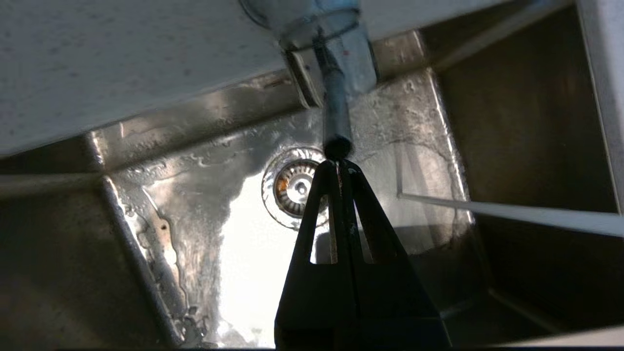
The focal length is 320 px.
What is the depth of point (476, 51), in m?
0.381
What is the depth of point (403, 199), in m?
0.468
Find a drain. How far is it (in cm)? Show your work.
Position in the image: (286, 181)
Edge pixels: (274, 219), (301, 148)
Apparent size = sqrt((301 - 274)^2 + (219 - 148)^2) = 76 px
Real size ≈ 10.5 cm
Distance = focal length * real size / apparent size = 320 * 10.5 / 76 = 44.2 cm
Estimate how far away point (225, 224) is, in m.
0.431
